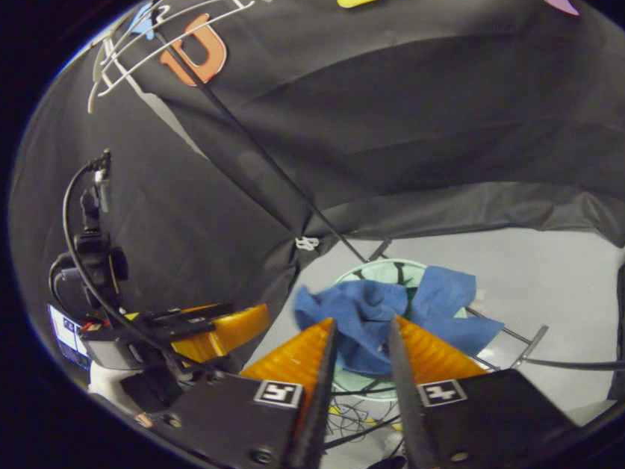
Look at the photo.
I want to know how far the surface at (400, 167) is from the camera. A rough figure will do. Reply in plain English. I'd say 678 millimetres.
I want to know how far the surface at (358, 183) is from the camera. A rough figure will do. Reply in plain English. I'd say 807 millimetres.
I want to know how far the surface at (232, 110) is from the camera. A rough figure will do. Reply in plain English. I'd say 674 millimetres.
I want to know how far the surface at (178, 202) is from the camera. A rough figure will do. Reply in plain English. I'd say 909 millimetres.
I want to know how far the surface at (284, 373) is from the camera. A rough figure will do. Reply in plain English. I'd say 92 millimetres.
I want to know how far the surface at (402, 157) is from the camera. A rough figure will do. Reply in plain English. I'd say 639 millimetres.
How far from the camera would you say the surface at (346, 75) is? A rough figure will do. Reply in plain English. Around 462 millimetres.
